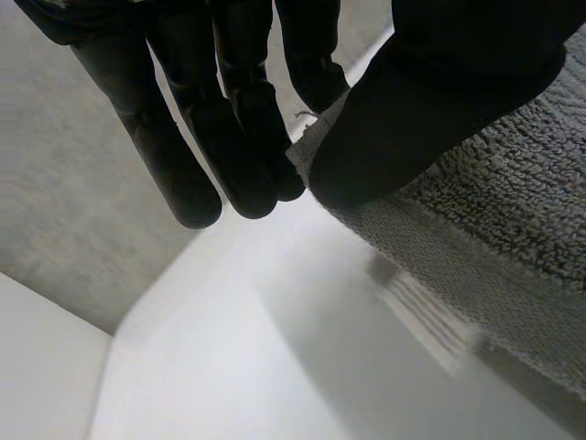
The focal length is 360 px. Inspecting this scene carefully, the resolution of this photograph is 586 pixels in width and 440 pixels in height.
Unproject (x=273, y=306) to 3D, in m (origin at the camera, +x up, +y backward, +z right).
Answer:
(-0.075, -0.325, -0.019)

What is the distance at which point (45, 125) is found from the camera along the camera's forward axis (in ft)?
1.468

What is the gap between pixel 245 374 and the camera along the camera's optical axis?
0.288 metres

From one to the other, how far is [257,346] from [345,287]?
9.0 centimetres

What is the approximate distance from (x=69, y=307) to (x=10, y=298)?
0.270 ft

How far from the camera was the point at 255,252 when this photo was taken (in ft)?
1.326

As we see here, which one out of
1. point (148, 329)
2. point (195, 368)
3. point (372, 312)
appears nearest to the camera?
point (372, 312)

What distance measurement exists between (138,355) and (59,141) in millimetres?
288

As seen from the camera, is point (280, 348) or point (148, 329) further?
point (148, 329)

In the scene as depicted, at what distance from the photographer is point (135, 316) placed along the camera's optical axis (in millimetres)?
508

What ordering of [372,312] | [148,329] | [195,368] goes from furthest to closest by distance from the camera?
[148,329] → [195,368] → [372,312]

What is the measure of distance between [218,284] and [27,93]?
33.1cm

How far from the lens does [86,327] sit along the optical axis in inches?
19.63

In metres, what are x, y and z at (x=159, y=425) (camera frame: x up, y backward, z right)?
(-0.182, -0.319, -0.120)

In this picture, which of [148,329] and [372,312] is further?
[148,329]

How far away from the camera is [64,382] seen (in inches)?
15.36

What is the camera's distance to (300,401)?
0.235 m

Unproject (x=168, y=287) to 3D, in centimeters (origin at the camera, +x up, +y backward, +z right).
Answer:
(-8.9, -49.6, -17.3)

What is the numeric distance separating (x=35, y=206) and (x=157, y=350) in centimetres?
25.7

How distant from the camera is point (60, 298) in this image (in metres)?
0.504

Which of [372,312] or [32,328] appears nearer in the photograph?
[372,312]

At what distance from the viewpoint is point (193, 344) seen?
1.202ft

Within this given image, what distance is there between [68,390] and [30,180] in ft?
0.865
